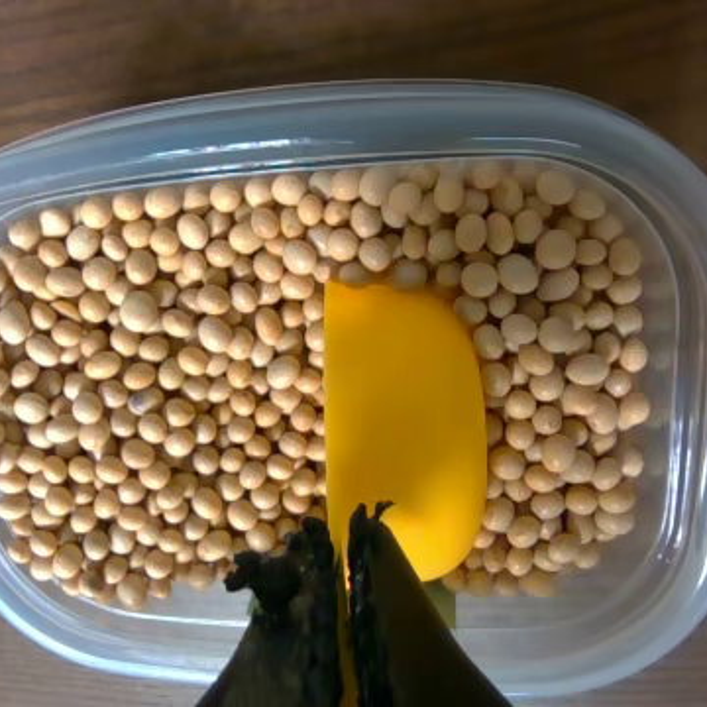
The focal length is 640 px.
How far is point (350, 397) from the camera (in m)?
0.117
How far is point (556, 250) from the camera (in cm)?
11.5
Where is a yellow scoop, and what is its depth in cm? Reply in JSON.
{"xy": [405, 429], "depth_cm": 11.6}
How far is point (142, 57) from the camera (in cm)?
17.1
